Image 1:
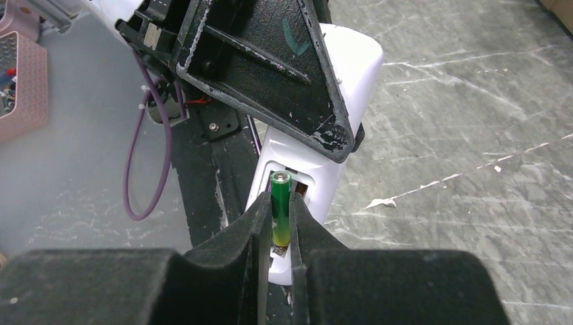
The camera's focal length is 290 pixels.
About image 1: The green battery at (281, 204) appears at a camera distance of 13.8cm.
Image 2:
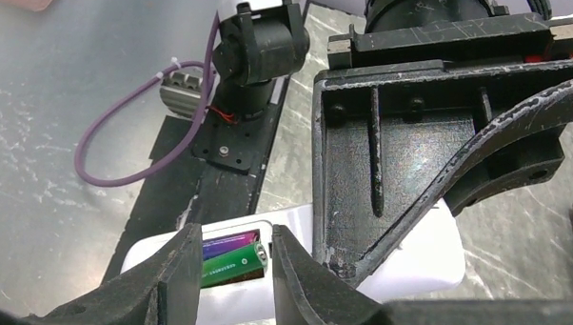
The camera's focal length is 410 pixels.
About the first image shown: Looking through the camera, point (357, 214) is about 35.0cm away.
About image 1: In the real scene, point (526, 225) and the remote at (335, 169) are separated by 29.0cm, point to point.
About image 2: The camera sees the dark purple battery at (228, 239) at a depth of 16.9cm.
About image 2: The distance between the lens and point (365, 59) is 17.1cm.
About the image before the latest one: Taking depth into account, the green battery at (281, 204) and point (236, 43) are 7.3cm apart.
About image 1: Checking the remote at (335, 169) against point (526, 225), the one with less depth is the remote at (335, 169).
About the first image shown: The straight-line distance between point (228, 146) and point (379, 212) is 21.9cm.
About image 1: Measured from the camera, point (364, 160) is 36.6cm away.
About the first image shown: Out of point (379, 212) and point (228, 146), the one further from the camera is point (228, 146).
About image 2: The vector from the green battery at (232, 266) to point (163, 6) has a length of 53.1cm.
